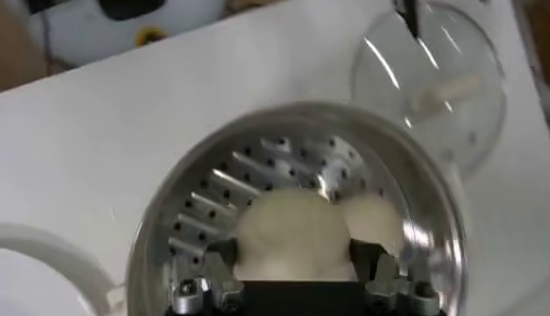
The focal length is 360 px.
Along the viewing direction, how far away is the spot at 449,95? Tell me briefly.
Answer:
The scene depth at the spot at 449,95 is 56.6 cm.
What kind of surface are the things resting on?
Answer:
a white tabletop
is pixel 12,148 closer than 30 cm to the camera
Answer:
No.
In this image, which is closer: pixel 510,105 or pixel 23,218? Use a full sentence.
Answer:
Between pixel 510,105 and pixel 23,218, the lens is nearest to pixel 23,218.
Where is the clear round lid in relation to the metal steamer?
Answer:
next to it, at the upper right
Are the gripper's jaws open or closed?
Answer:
The jaws are partly open, with a pale rounded item between them.
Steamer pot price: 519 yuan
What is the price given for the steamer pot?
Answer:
The steamer pot's price is 519 yuan.
